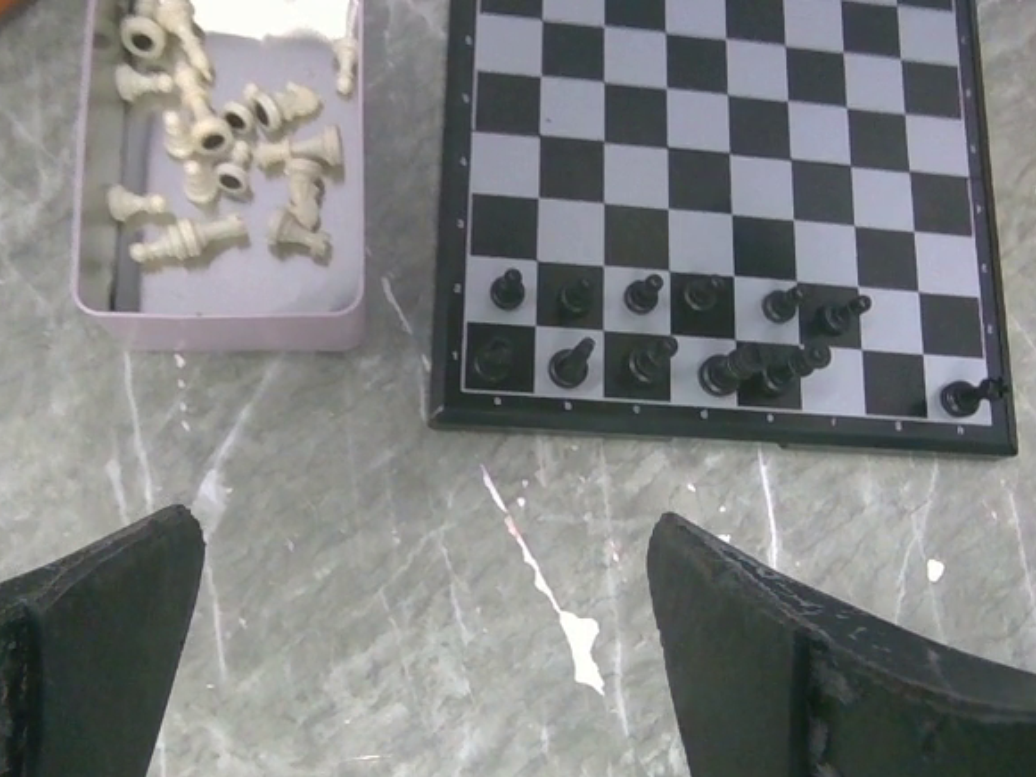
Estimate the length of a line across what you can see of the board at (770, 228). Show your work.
True span: about 27.9 cm
Edges: (441, 228), (994, 228)
Span in pixels = 994 - 441 = 553 px
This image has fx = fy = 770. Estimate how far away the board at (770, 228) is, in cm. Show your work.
Distance = focal length * true span / span in pixels = 770 * 27.9 / 553 = 38.8 cm
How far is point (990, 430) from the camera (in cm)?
36.3
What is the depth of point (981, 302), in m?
0.375
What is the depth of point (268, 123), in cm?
36.3
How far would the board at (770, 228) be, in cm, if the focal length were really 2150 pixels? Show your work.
Distance = focal length * true span / span in pixels = 2150 * 27.9 / 553 = 108.5 cm
